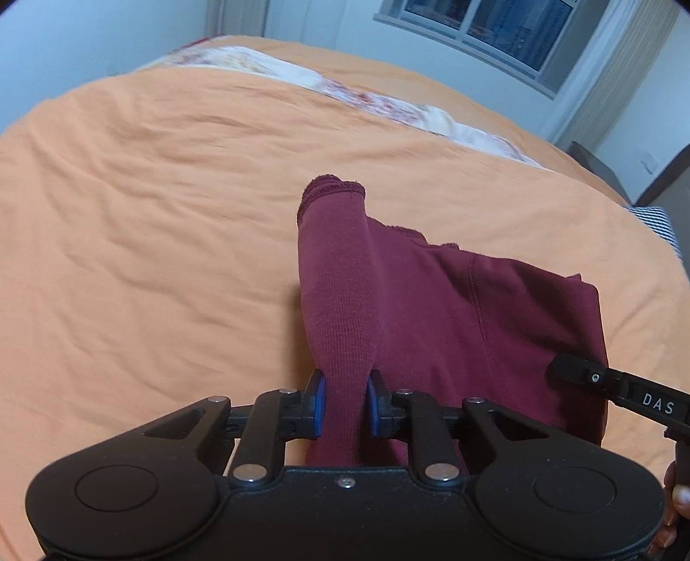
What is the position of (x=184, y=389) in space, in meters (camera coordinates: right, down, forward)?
(-0.145, 0.096, 0.258)

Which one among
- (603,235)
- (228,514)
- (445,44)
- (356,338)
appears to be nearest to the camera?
(228,514)

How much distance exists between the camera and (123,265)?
0.307 metres

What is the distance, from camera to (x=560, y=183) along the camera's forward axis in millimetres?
563

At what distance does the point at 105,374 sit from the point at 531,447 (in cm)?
33.1

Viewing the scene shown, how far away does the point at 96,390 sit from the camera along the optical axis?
9.09 inches

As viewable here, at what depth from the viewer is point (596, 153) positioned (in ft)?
5.789

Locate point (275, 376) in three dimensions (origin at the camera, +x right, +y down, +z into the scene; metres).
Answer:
(-0.063, 0.087, 0.285)

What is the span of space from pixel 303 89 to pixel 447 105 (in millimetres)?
689

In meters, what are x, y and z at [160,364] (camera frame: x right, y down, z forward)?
(-0.172, 0.076, 0.264)

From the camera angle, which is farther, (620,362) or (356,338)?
(620,362)

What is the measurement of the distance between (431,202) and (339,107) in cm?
25.6

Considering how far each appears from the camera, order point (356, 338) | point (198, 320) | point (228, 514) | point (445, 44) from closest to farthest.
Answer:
point (228, 514)
point (356, 338)
point (198, 320)
point (445, 44)

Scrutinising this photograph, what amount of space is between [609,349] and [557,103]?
2.357m

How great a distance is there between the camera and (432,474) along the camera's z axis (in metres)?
0.057

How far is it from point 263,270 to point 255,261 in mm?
15

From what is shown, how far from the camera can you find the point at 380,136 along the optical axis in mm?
531

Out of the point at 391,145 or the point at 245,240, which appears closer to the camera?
the point at 245,240

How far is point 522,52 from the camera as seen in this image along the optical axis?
71.54 inches

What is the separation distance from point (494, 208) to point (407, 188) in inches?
6.13

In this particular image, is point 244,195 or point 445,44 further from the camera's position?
point 445,44

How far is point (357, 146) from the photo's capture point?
49.8 centimetres

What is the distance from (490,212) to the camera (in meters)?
0.485
